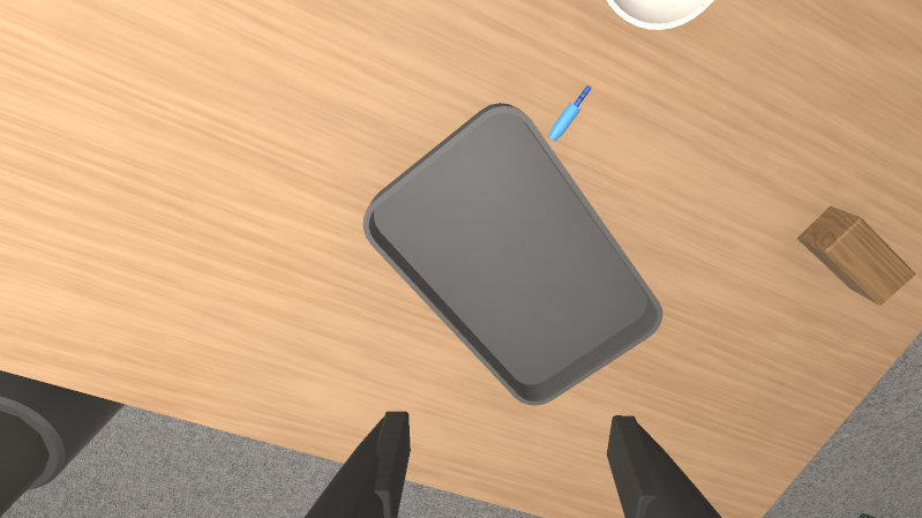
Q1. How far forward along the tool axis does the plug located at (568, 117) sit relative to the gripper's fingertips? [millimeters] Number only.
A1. 179

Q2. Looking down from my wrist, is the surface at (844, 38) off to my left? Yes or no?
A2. No.

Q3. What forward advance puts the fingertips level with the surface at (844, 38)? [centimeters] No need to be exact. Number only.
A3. 20

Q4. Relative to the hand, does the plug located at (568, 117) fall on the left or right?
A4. right

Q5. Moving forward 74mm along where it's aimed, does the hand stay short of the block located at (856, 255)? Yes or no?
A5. Yes.

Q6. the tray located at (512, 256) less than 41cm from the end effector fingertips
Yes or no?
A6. Yes.

